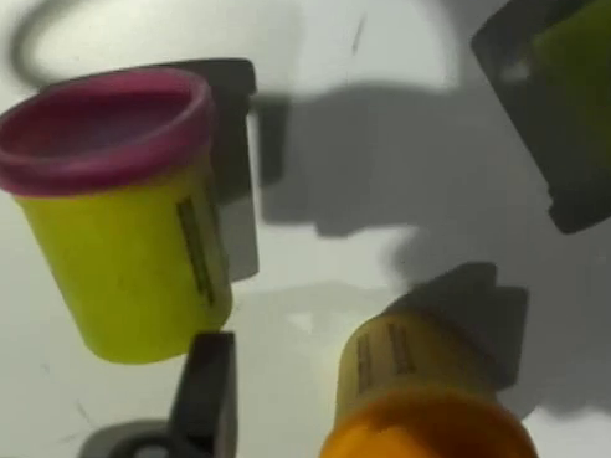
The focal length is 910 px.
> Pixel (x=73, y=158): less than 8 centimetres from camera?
No.
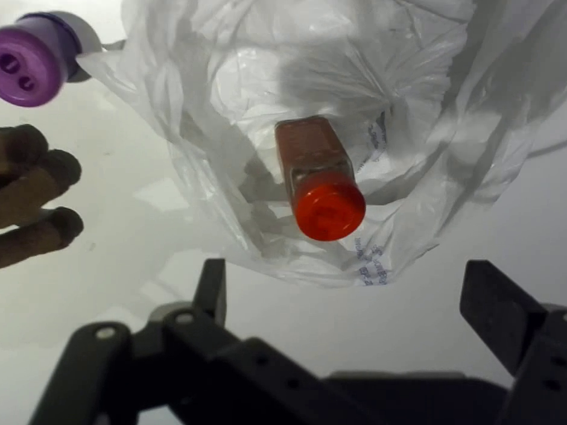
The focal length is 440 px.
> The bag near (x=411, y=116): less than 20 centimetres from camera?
No.
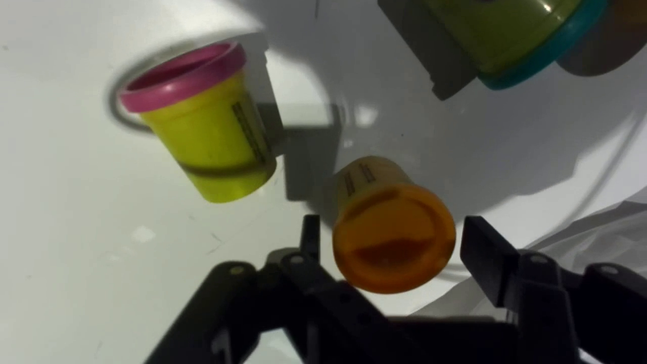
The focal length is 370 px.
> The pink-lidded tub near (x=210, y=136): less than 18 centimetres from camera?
Yes.
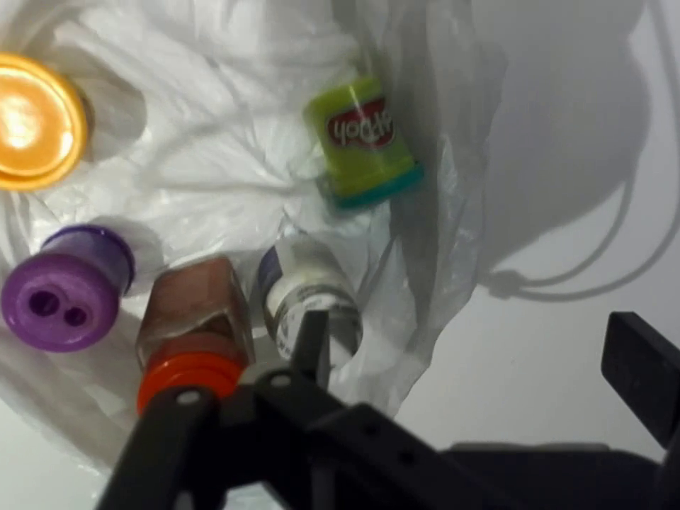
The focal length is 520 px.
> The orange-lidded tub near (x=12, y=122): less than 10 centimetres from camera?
No.
